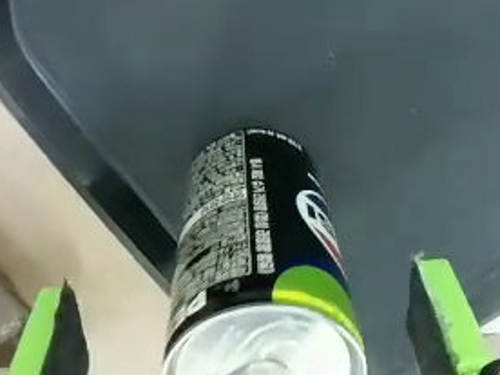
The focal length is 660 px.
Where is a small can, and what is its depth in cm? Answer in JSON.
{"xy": [267, 350], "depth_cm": 15.4}
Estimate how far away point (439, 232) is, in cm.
27.0
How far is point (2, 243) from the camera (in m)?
0.279
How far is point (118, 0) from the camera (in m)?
0.241
